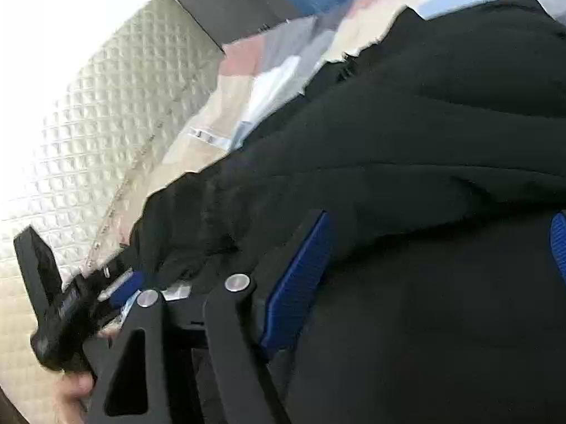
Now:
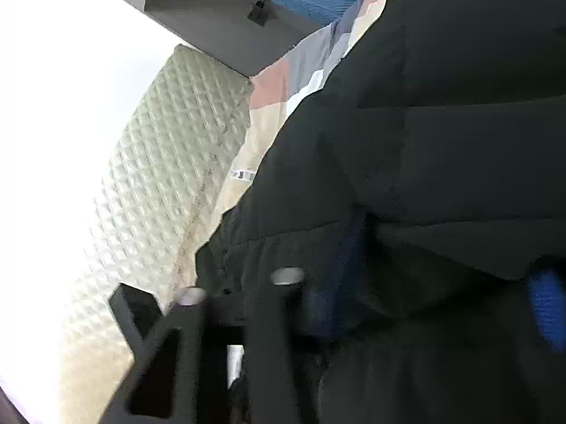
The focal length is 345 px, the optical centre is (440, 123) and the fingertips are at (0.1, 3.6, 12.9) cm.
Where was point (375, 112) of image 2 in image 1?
[428, 101]
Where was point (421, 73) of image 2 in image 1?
[464, 85]
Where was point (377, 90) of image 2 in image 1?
[430, 87]
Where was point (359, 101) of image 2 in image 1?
[417, 91]
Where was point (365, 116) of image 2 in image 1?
[420, 101]
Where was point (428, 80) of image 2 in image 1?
[468, 90]
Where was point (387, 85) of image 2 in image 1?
[438, 86]
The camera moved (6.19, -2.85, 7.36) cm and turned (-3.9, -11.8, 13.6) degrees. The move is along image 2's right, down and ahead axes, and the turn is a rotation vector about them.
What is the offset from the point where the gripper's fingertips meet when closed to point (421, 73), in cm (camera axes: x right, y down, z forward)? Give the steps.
Same point in image 1: (464, 85)
Lens distortion: small
Corrected for the turn = (464, 85) rotated by (3.9, 11.8, -13.6) degrees = (524, 46)
Shift in x = 524 − 421 = 103 px
Pixels from centre = 524 − 440 = 84 px
Depth = (focal length × move right − pixels from centre × move ahead) / shift = (345 × 6.19 − 84 × 7.36) / 103 = (2135.55 − 618.24) / 103 = 1517.31 / 103 = 14.7 cm
Right of the camera = (x − centre x) × depth / focal length = (421 − 440) × 14.7 / 345 = -0.8 cm
Down from the camera = (y − centre y) × depth / focal length = (73 − 123) × 14.7 / 345 = -2.1 cm
Offset = (right, down, depth) − fingertips = (-0.8, -2.1, 14.7) − (0.1, 3.6, 12.9) = (-0.9, -5.7, 1.8) cm
Is that point where the fingertips would close? no
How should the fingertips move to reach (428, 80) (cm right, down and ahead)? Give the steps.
Same point in image 1: (468, 90)
Lens distortion: small
Corrected for the turn = (468, 90) rotated by (3.9, 11.8, -13.6) degrees = (530, 50)
Shift in x = 530 − 428 = 102 px
Pixels from centre = 530 − 440 = 90 px
Depth = (focal length × move right − pixels from centre × move ahead) / shift = (345 × 6.19 − 90 × 7.36) / 102 = (2135.55 − 662.4) / 102 = 1473.15 / 102 = 14.4 cm
Right of the camera = (x − centre x) × depth / focal length = (428 − 440) × 14.4 / 345 = -0.5 cm
Down from the camera = (y − centre y) × depth / focal length = (80 − 123) × 14.4 / 345 = -1.8 cm
Offset = (right, down, depth) − fingertips = (-0.5, -1.8, 14.4) − (0.1, 3.6, 12.9) = (-0.6, -5.4, 1.5) cm
Is that point where the fingertips would close? no
